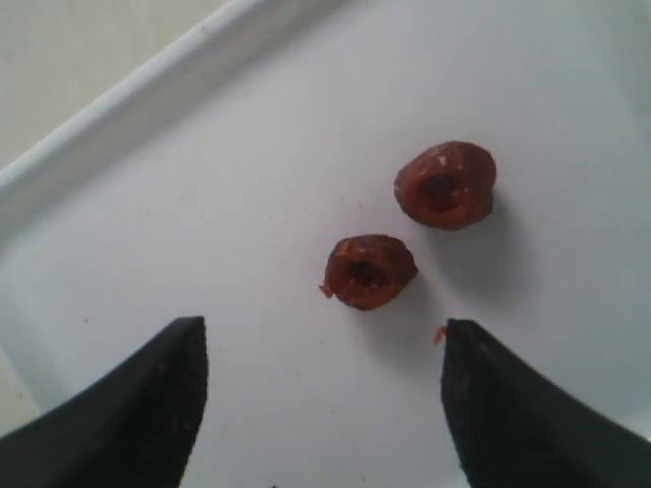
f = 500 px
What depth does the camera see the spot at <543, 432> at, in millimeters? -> 72 millimeters
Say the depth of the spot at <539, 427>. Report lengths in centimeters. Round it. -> 7 centimeters
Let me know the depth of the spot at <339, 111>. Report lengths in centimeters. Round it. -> 16 centimeters
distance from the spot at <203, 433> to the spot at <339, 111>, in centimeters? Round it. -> 13 centimeters
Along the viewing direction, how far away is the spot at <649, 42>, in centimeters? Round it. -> 14 centimeters
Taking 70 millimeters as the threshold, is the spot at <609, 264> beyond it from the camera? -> yep
